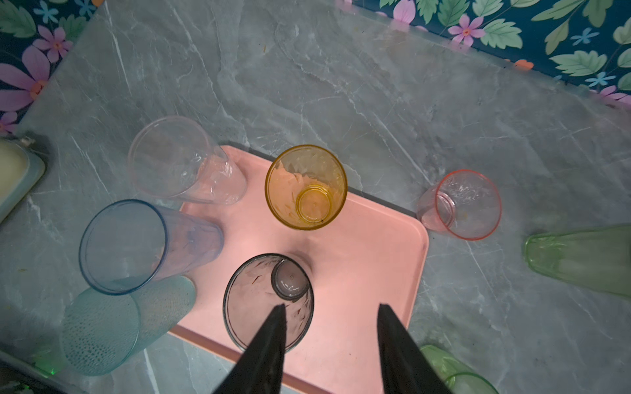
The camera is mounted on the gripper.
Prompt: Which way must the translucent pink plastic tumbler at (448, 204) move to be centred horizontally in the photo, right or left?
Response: left

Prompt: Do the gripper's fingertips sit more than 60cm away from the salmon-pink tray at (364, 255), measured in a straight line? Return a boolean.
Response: false

